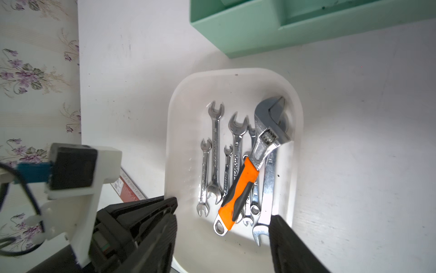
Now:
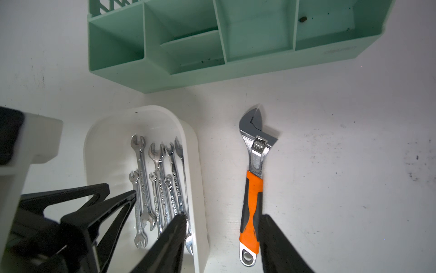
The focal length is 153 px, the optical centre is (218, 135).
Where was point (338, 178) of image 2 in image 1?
out of view
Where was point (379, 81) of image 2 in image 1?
out of view
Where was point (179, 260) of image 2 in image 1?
on the gripper
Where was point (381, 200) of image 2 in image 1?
out of view
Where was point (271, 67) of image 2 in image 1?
out of view
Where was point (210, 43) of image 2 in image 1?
out of view
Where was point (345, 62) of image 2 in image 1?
out of view
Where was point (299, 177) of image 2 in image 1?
out of view
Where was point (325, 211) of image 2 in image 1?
out of view
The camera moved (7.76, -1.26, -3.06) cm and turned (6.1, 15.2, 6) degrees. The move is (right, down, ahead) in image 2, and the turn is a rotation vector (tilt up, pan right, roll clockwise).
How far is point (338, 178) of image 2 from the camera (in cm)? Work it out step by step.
Same point in image 1: out of view, so can't triangulate
Estimated depth ≈ 19.3 cm
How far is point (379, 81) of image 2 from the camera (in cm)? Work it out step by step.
Same point in image 1: out of view, so can't triangulate
Estimated depth ≈ 18.5 cm
